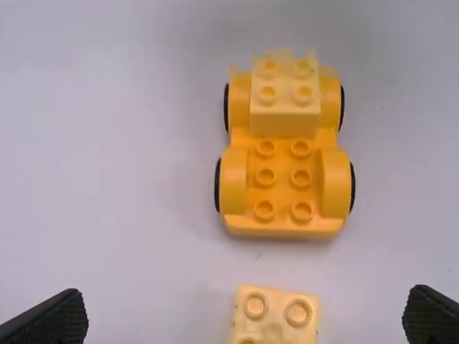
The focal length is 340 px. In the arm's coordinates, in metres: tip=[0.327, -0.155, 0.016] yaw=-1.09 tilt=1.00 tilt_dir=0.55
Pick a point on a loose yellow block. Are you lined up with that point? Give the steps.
Loose yellow block: at (271, 337)
Going straight down, the gripper lands at: (255, 324)
Error right in the image ≈ 0.007 m
Error up in the image ≈ -0.005 m
Image right, in the arm's axes = (cos(yaw), sin(yaw)) = (cos(-1.09), sin(-1.09)) = (0.462, -0.887)
Image up, in the arm's axes = (-sin(yaw), cos(yaw)) = (0.887, 0.462)
Move = error right × image right + error up × image up = 0.007 × (0.462, -0.887) + (-0.005) × (0.887, 0.462) = (-0.001, -0.009) m
Goal = tip + move = (0.327, -0.155) + (-0.001, -0.009) = (0.326, -0.164) m
Distance to move = √((-0.001)² + (-0.009)²) = 0.009 m
Lined up (within 0.02 m)? 0.009 < 0.02, so yes
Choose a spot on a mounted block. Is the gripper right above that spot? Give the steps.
Mounted block: at (284, 109)
Going straight down, the gripper lands at: (255, 324)
Error right in the image ≈ 0.017 m
Error up in the image ≈ 0.086 m
Image right, in the arm's axes = (cos(yaw), sin(yaw)) = (cos(-1.09), sin(-1.09)) = (0.462, -0.887)
Image up, in the arm's axes = (-sin(yaw), cos(yaw)) = (0.887, 0.462)
Move = error right × image right + error up × image up = 0.017 × (0.462, -0.887) + 0.086 × (0.887, 0.462) = (0.084, 0.025) m
Goal = tip + move = (0.327, -0.155) + (0.084, 0.025) = (0.411, -0.130) m
Distance to move = √(0.084² + 0.025²) = 0.088 m
Lined up (within 0.02 m)? 0.088 ≥ 0.02, so no
